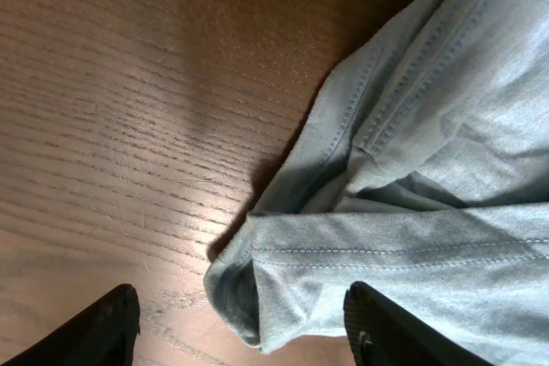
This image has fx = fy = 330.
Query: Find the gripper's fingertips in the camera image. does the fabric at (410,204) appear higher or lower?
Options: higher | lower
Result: higher
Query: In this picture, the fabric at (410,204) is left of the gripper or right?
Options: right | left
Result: right
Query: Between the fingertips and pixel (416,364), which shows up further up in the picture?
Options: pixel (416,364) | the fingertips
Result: the fingertips
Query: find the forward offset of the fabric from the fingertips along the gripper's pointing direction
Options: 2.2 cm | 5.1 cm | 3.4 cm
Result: 5.1 cm
